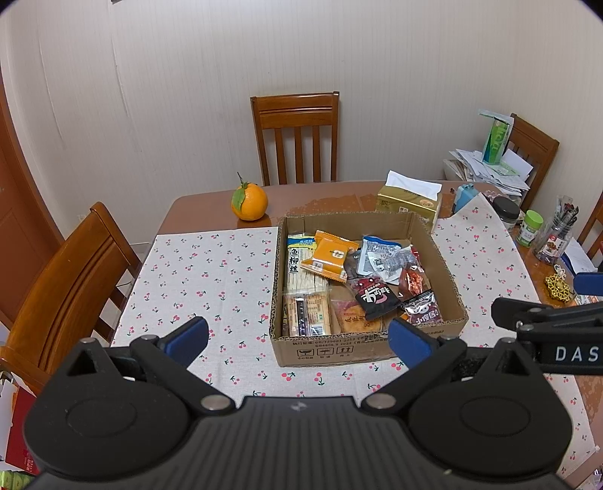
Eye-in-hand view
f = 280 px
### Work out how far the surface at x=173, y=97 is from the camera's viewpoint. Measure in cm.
107.7 centimeters

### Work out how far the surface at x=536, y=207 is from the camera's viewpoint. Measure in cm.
106.0 centimeters

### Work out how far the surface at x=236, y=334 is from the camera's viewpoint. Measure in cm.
40.2 centimeters

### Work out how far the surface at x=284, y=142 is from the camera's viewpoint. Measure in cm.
121.9 centimeters

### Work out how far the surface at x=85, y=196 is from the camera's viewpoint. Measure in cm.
138.0 centimeters

